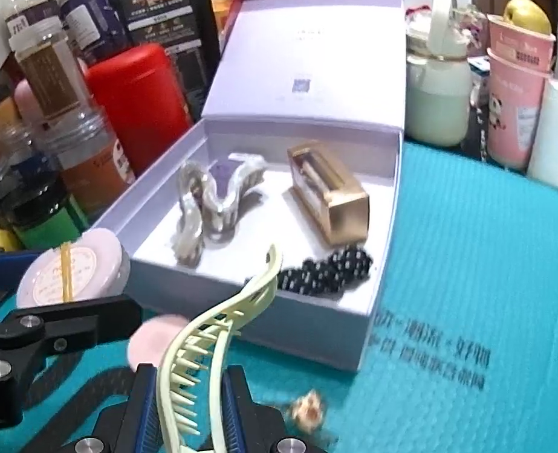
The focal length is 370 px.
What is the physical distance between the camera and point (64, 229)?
1.055 feet

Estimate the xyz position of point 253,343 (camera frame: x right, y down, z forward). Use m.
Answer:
(-0.016, 0.080, 0.247)

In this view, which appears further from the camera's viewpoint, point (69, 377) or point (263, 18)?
point (263, 18)

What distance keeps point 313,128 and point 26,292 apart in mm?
311

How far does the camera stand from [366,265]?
10.74 inches

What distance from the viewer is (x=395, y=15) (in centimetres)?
39.1

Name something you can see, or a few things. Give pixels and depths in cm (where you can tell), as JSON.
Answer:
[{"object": "small pink lid", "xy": [151, 342], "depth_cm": 22.8}, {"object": "teal bubble-textured counter", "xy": [500, 409]}, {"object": "pale yellow plastic clip", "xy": [210, 348]}]

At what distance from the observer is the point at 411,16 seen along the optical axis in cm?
38.6

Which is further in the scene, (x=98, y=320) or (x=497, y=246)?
(x=497, y=246)

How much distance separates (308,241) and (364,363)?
121 millimetres

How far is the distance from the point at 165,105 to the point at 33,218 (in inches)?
7.53

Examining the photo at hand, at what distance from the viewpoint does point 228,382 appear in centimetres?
10.1

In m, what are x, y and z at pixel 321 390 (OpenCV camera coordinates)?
(0.030, 0.101, 0.217)

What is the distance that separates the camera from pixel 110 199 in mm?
372

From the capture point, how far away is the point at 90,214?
0.368 meters

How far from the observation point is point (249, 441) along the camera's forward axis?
72 mm

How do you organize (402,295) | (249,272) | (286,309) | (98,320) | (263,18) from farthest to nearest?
(263,18), (249,272), (402,295), (286,309), (98,320)

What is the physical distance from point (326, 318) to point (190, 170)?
0.608 ft
